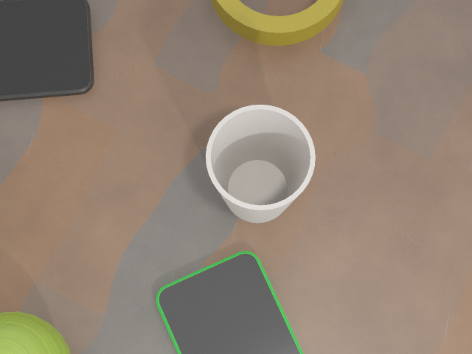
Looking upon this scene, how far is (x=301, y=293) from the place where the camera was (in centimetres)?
68.2

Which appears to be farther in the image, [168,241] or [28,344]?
[168,241]

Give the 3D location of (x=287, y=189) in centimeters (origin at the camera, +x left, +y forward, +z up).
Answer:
(-3.6, 69.2, -0.9)

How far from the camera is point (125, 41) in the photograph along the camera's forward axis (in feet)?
2.385

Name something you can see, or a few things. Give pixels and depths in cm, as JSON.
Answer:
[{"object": "cup", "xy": [259, 161], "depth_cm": 70.1}]

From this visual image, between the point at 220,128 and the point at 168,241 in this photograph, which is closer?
the point at 220,128

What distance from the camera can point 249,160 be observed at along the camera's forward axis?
699 millimetres

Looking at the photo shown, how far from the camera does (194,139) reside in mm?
709

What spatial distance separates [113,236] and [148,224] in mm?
25

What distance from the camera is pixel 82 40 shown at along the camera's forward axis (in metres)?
0.718

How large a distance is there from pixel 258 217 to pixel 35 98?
0.186 m

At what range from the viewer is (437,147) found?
0.707 meters

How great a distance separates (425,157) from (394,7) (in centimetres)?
11.5

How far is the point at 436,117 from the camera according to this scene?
713 millimetres

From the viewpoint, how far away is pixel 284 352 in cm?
66.4

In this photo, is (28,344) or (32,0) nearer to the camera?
(28,344)

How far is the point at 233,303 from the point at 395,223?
125 millimetres

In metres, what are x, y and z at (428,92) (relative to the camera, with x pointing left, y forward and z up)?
(-0.137, 0.718, 0.060)
